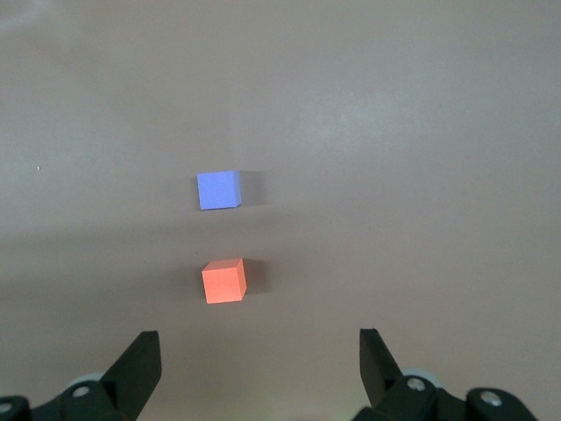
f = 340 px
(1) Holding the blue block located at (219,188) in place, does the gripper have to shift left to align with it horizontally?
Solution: yes
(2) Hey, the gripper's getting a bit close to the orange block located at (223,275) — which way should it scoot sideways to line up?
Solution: left
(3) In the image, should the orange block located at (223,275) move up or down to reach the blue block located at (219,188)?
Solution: up
